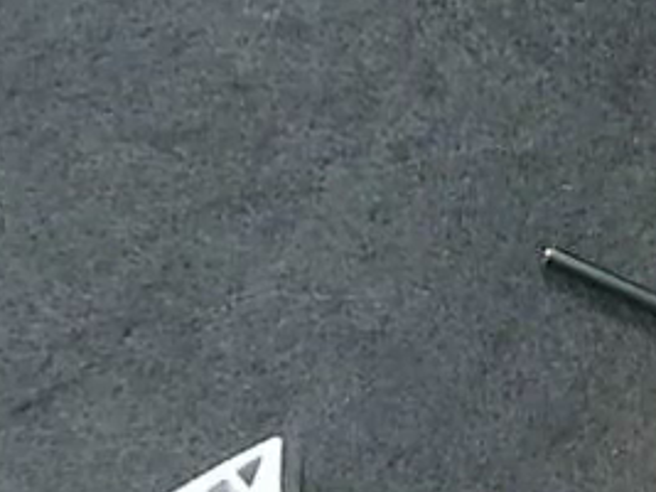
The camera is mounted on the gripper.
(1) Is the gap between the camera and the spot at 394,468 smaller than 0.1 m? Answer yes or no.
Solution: no
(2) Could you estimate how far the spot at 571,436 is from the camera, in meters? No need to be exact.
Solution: 0.18 m
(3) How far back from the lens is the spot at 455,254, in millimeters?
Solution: 193 mm
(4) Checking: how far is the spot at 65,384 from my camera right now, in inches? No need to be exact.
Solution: 7 in
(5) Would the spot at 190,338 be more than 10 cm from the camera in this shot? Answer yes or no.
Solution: yes
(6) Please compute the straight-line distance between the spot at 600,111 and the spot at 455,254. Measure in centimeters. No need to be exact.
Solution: 4 cm
